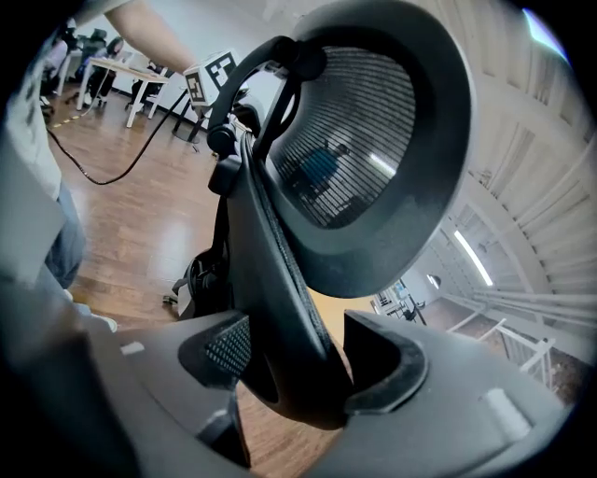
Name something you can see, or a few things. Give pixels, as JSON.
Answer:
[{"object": "mesh", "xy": [373, 131]}]

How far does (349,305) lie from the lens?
739 millimetres
